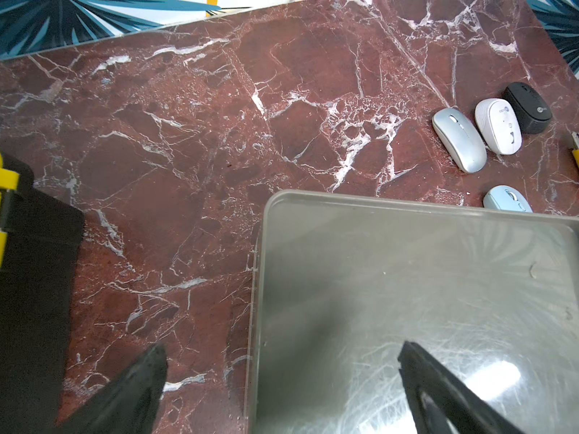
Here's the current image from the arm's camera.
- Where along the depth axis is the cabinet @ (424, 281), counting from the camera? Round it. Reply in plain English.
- Looks like 6 in.
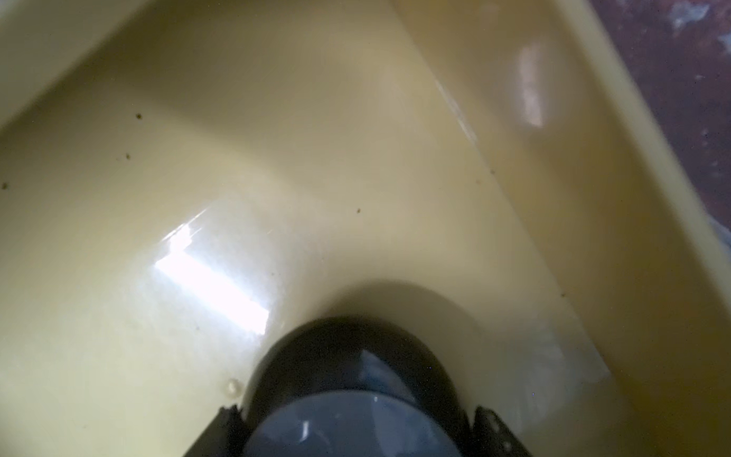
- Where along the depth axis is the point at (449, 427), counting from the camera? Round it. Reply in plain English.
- Looks like 3 in.
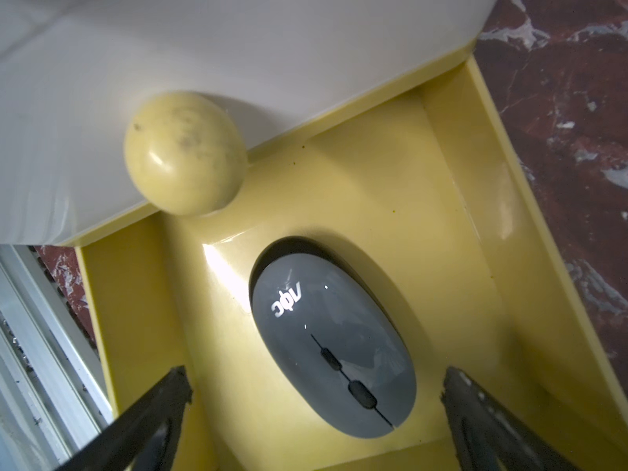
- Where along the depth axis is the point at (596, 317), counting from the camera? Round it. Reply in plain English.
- Looks like 5 in.
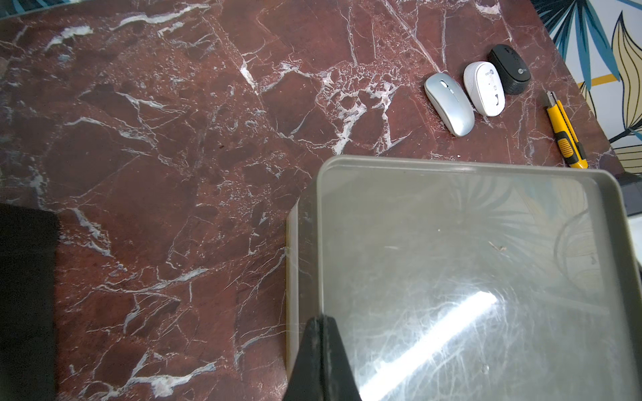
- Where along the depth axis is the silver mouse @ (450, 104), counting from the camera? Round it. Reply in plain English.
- Looks like 15 in.
